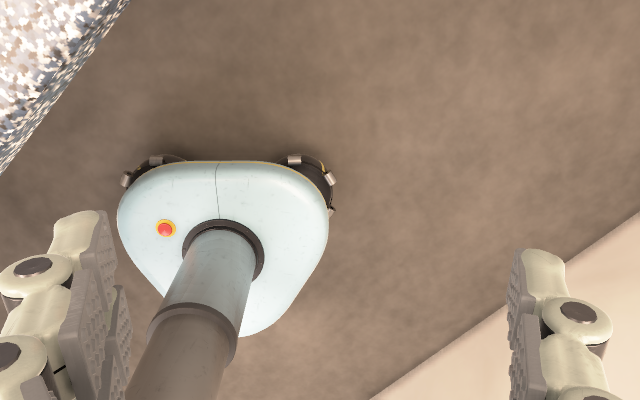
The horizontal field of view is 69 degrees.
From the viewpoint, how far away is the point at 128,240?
111.2 centimetres

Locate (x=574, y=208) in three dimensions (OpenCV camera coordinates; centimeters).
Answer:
(73.7, 2.5, 135.4)

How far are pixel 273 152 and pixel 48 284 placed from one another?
1.197 metres

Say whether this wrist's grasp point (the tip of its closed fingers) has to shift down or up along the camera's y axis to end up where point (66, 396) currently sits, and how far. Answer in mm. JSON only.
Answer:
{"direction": "down", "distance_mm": 17}

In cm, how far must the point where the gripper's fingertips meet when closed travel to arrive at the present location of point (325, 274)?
133.0

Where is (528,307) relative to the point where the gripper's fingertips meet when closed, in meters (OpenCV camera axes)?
(0.055, 0.005, -0.025)

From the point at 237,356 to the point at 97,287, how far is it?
5.212ft

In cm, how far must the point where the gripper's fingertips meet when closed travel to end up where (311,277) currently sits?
133.7

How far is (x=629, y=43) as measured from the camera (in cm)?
116.0

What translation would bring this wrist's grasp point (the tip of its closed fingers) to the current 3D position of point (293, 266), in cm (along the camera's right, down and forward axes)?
(-6.3, 13.9, 99.4)

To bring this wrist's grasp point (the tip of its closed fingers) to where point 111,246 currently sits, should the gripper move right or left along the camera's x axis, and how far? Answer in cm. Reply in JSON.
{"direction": "left", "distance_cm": 6.0}

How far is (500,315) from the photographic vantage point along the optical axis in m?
1.487

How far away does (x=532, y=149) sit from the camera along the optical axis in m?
1.279

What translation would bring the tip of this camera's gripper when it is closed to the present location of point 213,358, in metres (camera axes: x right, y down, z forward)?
(-0.174, 0.238, 0.625)

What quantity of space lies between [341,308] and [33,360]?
1.473 metres

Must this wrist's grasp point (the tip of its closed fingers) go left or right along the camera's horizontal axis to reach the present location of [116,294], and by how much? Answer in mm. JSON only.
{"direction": "left", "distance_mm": 60}

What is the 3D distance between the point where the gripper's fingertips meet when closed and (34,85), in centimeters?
32.7

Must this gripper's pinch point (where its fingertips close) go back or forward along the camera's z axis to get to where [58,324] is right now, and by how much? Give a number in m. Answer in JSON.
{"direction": "back", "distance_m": 0.054}

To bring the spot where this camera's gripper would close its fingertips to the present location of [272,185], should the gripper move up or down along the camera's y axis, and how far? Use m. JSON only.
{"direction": "up", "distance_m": 0.055}

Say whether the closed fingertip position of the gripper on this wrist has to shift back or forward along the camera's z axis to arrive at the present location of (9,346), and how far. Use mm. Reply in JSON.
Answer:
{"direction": "back", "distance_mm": 61}
